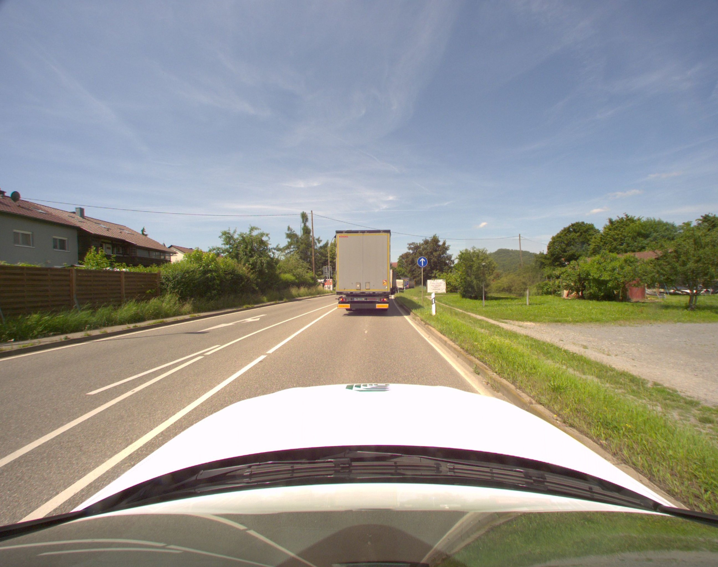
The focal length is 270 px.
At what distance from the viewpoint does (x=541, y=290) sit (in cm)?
2635

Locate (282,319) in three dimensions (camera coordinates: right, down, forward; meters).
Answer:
(-3.51, 1.60, 11.58)

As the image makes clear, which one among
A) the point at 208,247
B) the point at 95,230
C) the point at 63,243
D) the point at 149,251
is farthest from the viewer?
the point at 149,251

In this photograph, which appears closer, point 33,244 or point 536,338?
point 536,338

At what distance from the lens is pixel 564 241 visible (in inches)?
2131

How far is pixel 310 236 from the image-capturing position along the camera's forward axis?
150ft

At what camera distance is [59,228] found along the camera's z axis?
25245mm

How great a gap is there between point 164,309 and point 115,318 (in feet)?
6.96

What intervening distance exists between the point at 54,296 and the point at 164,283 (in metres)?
4.47

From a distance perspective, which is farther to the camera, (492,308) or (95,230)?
(95,230)

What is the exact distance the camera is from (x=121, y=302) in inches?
433

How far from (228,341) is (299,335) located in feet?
6.23

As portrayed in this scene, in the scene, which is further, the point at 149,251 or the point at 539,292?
the point at 149,251

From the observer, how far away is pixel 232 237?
22334 millimetres

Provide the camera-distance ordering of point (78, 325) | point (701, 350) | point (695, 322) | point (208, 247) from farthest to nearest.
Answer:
point (208, 247)
point (695, 322)
point (78, 325)
point (701, 350)

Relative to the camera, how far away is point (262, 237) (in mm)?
22483

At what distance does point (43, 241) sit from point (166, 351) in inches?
1187

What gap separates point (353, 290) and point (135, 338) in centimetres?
781

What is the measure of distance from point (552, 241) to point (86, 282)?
2643 inches

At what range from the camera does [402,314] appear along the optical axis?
1326 cm

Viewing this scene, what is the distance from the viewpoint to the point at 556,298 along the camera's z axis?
2217cm

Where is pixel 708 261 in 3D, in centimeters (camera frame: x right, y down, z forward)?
(1763, -103, 1374)

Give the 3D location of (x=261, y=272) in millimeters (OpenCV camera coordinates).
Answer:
(-8512, -791, 22358)
